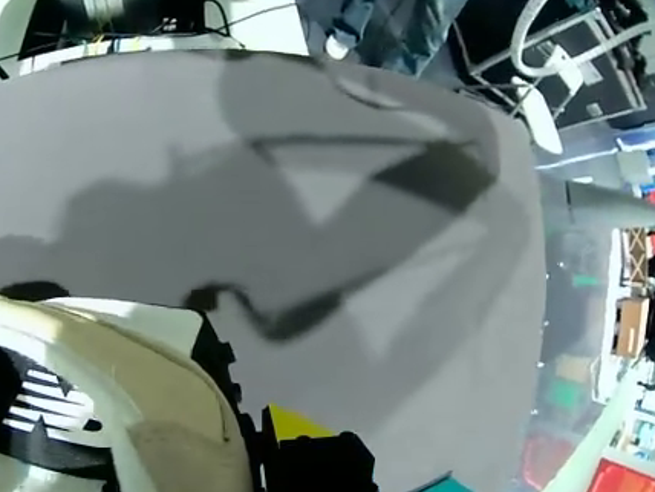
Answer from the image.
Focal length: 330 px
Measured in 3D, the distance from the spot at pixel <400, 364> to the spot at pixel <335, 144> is 0.27 m.
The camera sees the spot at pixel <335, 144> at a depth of 0.36 m.
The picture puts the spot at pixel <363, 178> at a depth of 0.37 m.
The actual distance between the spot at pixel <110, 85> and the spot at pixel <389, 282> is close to 0.38 m.
